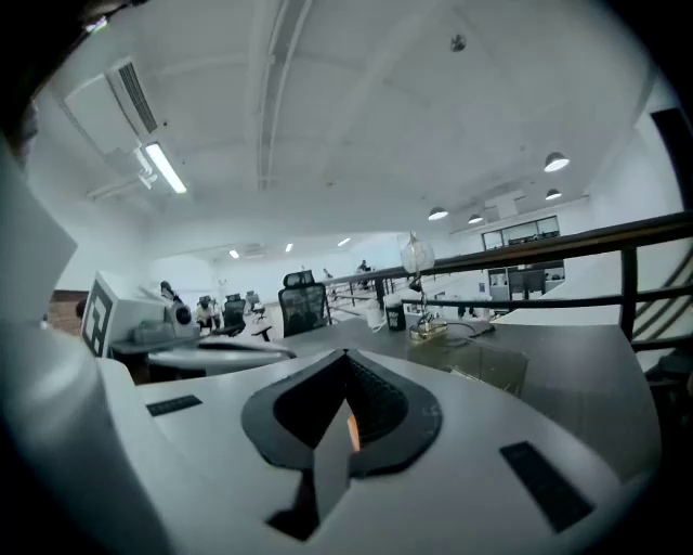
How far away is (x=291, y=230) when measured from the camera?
3537 mm

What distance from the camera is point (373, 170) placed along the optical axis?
132.03 inches

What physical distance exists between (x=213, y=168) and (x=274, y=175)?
1.194 m

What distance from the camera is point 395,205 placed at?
4143mm

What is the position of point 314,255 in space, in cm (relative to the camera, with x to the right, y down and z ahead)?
(-112.5, -67.0, 523.1)

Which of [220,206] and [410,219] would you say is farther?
[410,219]

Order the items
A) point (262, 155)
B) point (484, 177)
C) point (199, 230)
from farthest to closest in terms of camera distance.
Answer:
point (484, 177) → point (199, 230) → point (262, 155)

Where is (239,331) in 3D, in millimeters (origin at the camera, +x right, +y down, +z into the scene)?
(-1979, 1000, 2569)

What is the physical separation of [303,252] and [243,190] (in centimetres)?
260.5

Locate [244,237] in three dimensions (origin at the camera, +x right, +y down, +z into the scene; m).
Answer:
(-2.324, -0.840, 3.225)

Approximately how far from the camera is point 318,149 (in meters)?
2.551

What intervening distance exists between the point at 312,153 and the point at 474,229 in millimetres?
6148

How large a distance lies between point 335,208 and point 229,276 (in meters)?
4.081

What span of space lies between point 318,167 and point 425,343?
3631 millimetres

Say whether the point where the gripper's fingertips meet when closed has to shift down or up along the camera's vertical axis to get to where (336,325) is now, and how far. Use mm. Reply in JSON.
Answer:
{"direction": "down", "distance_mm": 230}

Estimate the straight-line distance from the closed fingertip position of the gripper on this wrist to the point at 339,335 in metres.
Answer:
0.682

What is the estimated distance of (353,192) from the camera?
367.8 cm

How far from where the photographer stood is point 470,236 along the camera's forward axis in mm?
5307

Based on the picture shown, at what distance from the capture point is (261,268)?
491.2 centimetres

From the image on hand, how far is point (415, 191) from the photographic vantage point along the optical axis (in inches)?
165.48

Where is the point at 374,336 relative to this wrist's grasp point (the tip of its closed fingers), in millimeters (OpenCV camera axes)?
(111, 201, 553)

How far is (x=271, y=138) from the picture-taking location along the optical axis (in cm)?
200.7

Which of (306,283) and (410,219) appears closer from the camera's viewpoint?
(306,283)

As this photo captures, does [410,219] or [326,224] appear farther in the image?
[410,219]

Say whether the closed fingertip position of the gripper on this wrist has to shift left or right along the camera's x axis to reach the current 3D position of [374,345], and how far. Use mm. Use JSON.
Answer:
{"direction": "right", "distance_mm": 99}

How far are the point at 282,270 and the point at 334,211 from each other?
2615mm

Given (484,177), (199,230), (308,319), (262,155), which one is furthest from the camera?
(484,177)
